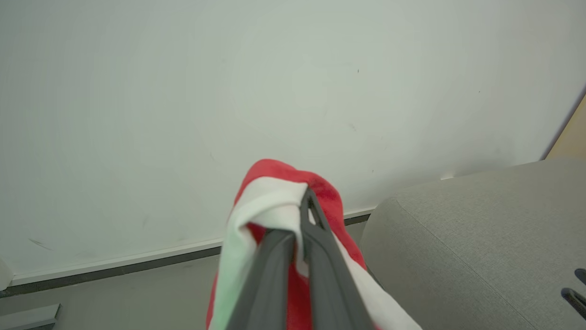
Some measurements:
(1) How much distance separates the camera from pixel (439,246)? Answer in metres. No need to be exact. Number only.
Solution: 0.48
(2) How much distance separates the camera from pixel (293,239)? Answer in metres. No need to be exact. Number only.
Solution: 0.09
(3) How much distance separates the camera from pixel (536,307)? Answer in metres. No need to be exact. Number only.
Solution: 0.35
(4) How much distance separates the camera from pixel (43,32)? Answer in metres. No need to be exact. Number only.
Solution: 0.40
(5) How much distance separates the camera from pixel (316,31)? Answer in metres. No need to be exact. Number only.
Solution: 0.57
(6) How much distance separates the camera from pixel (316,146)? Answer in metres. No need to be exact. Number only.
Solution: 0.73
